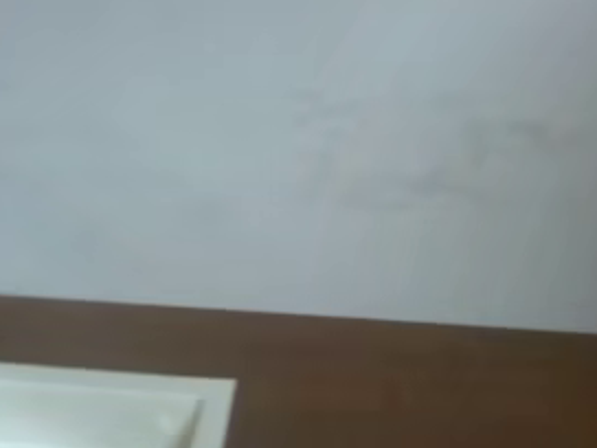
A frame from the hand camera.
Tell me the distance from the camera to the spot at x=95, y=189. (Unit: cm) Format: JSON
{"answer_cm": 62.8}
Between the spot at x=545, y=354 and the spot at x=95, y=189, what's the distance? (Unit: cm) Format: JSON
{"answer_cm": 41.9}
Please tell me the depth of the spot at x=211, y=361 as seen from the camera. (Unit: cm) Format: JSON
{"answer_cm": 57.8}
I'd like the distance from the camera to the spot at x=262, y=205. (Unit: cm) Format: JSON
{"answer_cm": 62.6}
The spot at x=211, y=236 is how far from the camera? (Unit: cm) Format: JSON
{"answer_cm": 63.8}
